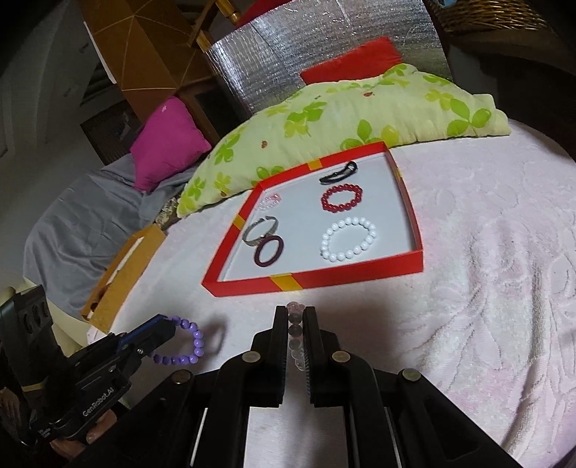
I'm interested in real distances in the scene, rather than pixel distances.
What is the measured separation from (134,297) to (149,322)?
1.281 ft

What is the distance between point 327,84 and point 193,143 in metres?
0.544

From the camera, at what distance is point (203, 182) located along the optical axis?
0.609m

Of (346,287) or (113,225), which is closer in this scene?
(346,287)

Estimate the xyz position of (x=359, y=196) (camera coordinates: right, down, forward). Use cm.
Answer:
(9.7, -5.2, 29.7)

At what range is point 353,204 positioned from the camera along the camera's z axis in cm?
29.2

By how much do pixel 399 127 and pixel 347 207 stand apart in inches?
8.59

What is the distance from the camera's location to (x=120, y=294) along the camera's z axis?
1.553 ft

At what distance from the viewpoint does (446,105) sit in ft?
0.974

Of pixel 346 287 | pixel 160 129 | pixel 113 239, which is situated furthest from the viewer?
pixel 160 129

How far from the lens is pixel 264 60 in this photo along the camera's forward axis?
2.644 ft

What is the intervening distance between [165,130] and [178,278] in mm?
730

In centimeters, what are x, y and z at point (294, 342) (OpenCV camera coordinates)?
(0.4, 5.9, 11.4)

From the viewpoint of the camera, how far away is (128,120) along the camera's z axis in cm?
319.3

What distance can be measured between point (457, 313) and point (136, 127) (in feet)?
16.153

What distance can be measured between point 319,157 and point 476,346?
41.1cm

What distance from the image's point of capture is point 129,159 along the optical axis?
36.97 inches

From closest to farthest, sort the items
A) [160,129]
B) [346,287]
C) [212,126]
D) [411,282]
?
[411,282] → [346,287] → [160,129] → [212,126]

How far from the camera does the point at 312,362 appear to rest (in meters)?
0.074

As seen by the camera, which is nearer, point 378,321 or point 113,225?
point 378,321

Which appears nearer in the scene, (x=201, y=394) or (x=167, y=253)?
(x=201, y=394)

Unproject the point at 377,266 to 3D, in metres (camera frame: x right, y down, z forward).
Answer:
(0.079, 0.027, 0.188)

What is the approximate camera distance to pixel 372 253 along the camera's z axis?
0.225 metres
